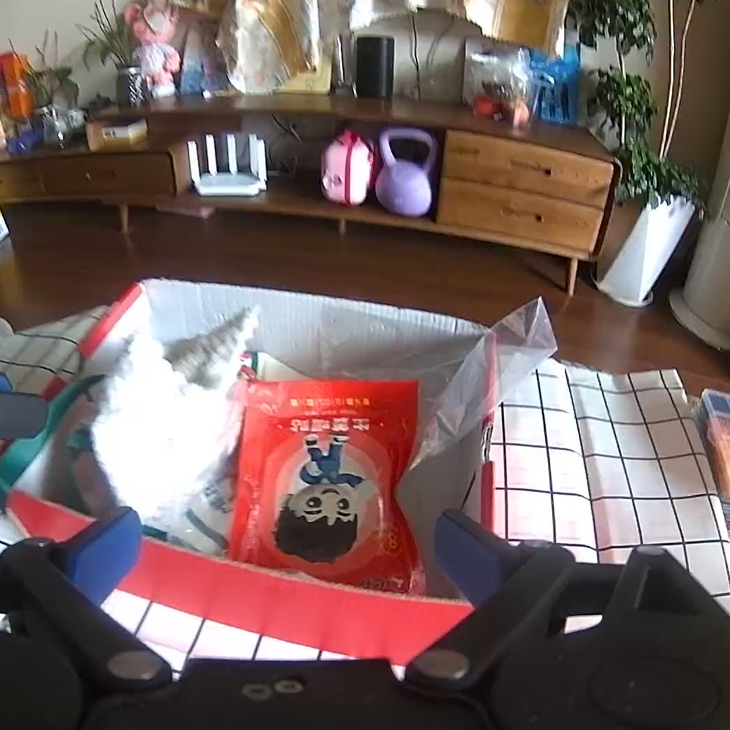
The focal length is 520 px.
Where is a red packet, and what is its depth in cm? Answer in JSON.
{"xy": [323, 448], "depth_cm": 34.1}
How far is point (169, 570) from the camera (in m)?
0.258
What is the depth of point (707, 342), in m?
1.320
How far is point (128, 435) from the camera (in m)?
0.277
